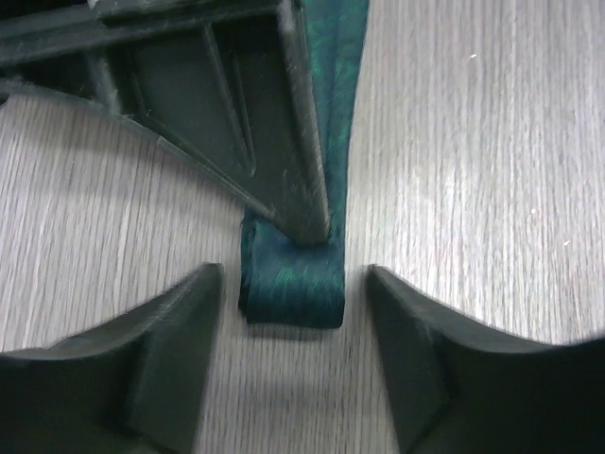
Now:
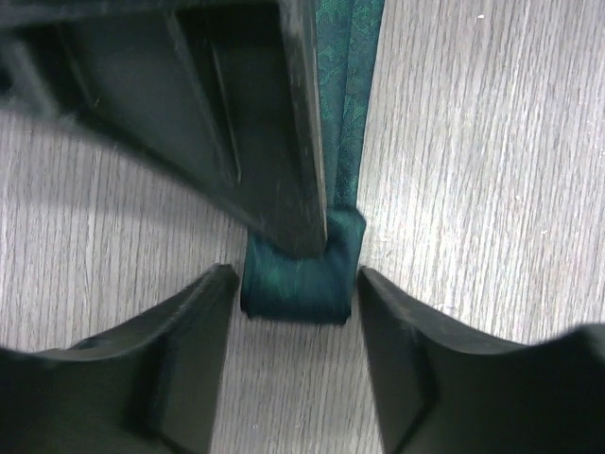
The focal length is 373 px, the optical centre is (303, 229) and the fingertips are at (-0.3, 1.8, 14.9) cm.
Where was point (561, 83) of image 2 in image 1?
[556, 106]
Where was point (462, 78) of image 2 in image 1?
[464, 107]
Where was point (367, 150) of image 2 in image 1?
[382, 174]
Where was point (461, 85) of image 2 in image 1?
[464, 113]
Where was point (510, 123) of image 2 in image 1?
[515, 143]
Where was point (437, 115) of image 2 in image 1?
[444, 140]
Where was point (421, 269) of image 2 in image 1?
[447, 286]
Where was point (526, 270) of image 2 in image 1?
[554, 282]
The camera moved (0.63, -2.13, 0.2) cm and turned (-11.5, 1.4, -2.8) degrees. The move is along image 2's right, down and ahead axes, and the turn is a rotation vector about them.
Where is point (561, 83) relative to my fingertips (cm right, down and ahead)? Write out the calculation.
In image 1: (556, 106)
Lens distortion: small
Corrected for the turn = (556, 106) rotated by (11.5, -1.4, 2.8) degrees = (572, 33)
Parallax in y = 33 - 83 = -50 px
Pixels from centre = 33 - 229 = -196 px
Depth = (focal length × move down - pixels from centre × move ahead) / parallax = (373 × (-2.13) - (-196) × 0.2) / (-50) = (-794.49 - (-39.2)) / (-50) = -755.29 / (-50) = 15.1 cm
Right of the camera ≈ 10.6 cm
Down from the camera ≈ -6.0 cm
Offset = (right, down, depth) - fingertips = (10.6, -6.0, 15.1) - (-0.3, 1.8, 14.9) = (10.9, -7.8, 0.2) cm
Between the fingers? no
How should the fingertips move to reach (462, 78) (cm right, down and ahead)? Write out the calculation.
In image 1: (464, 107)
Lens distortion: small
Corrected for the turn = (464, 107) rotated by (11.5, -1.4, 2.8) degrees = (475, 28)
Parallax in y = 28 - 78 = -50 px
Pixels from centre = 28 - 229 = -201 px
Depth = (focal length × move down - pixels from centre × move ahead) / parallax = (373 × (-2.13) - (-201) × 0.2) / (-50) = (-794.49 - (-40.2)) / (-50) = -754.29 / (-50) = 15.1 cm
Right of the camera = (x - centre x) × depth / focal length = (462 - 303) × 15.1 / 373 = 6.4 cm
Down from the camera = (y - centre y) × depth / focal length = (78 - 229) × 15.1 / 373 = -6.1 cm
Offset = (right, down, depth) - fingertips = (6.4, -6.1, 15.1) - (-0.3, 1.8, 14.9) = (6.7, -7.9, 0.2) cm
Between the fingers? no
